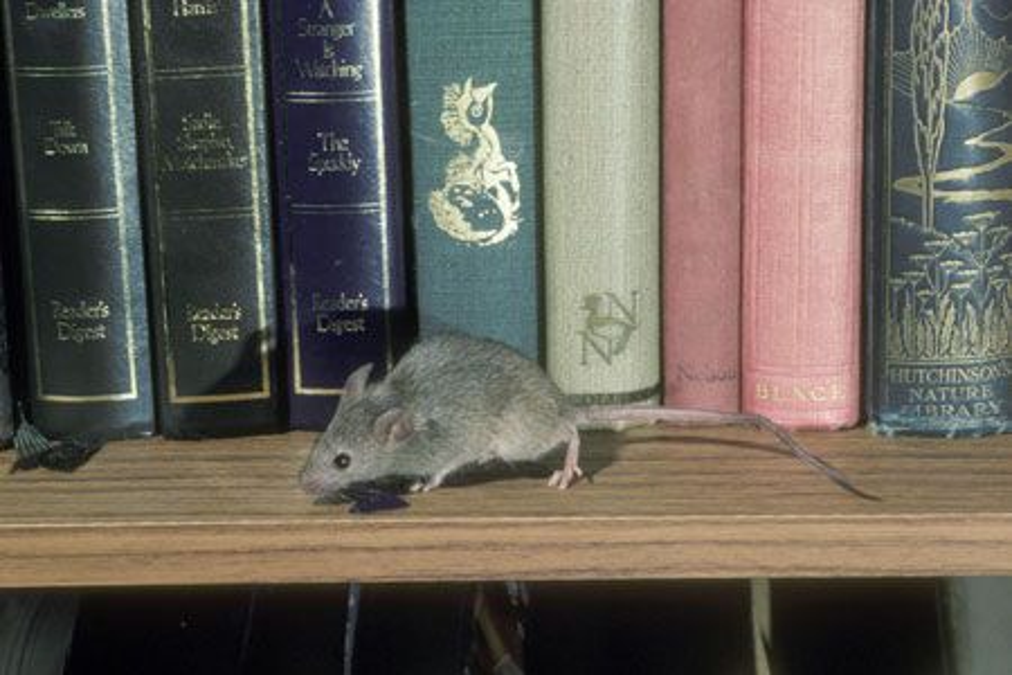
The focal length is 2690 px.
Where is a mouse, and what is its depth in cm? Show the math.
Location: (475, 419)
Edges: (318, 437), (866, 496)
Span in the image = sqrt((866 - 318)^2 + (496 - 437)^2) = 551 px
True span ≈ 15.0 cm
Distance from the camera = focal length * true span / span in the image = 2690 * 15.0 / 551 = 73.2 cm
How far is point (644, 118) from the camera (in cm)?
73.0
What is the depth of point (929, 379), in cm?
73.4
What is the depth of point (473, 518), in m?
0.688
